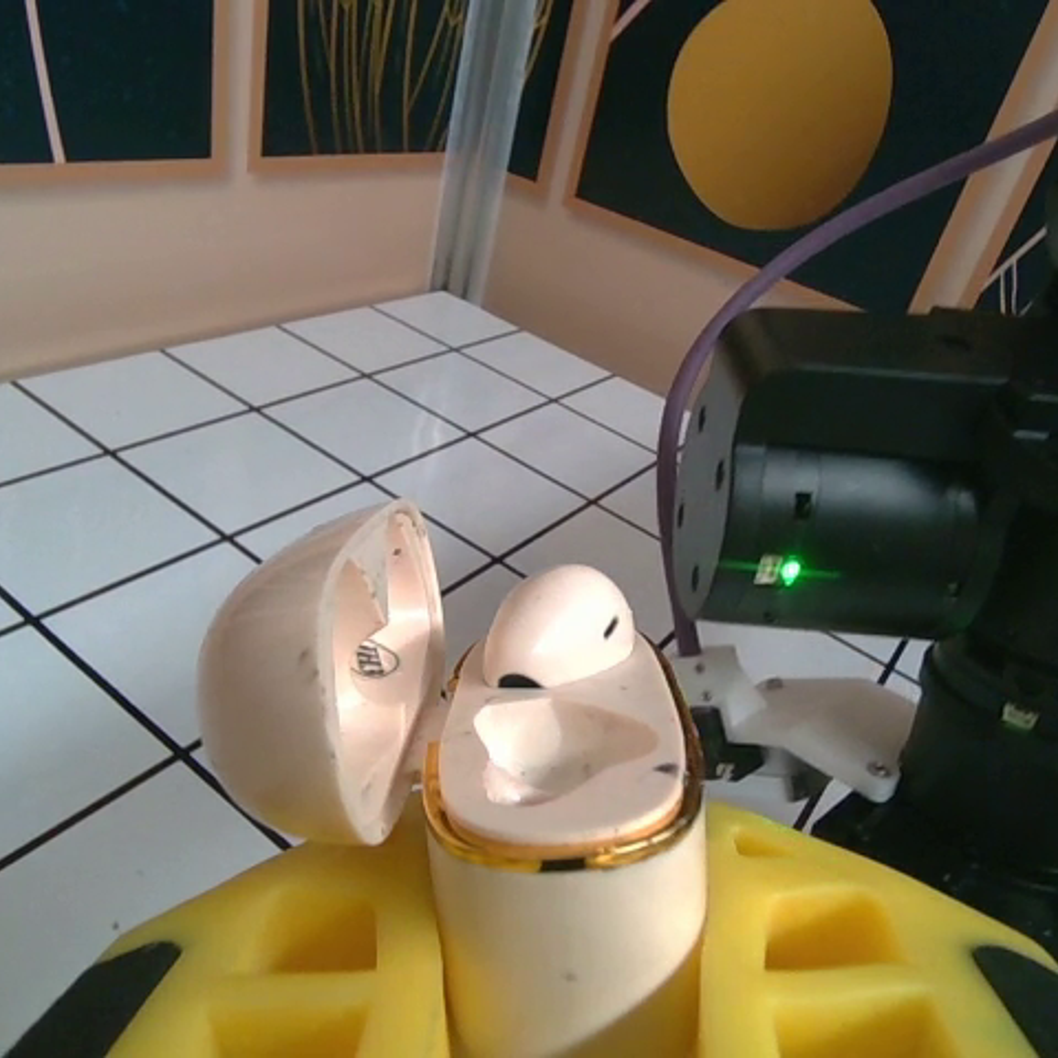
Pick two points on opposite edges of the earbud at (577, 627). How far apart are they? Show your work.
Actual span ≈ 1.5 cm
Edge pixels: (492, 627), (633, 627)
Span in pixels = 633 - 492 = 141 px
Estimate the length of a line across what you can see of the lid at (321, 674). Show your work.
Actual span ≈ 2.7 cm
Edge pixels: (321, 527), (321, 840)
Span in pixels = 840 - 527 = 313 px
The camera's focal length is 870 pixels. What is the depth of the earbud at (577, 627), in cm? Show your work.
Depth = focal length × actual span / span in pixels = 870 × 1.5 / 141 = 9.3 cm
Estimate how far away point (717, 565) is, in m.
0.179
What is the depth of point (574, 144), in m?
0.765
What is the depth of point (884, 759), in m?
0.242
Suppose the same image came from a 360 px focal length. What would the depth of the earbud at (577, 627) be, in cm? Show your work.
Depth = focal length × actual span / span in pixels = 360 × 1.5 / 141 = 3.8 cm
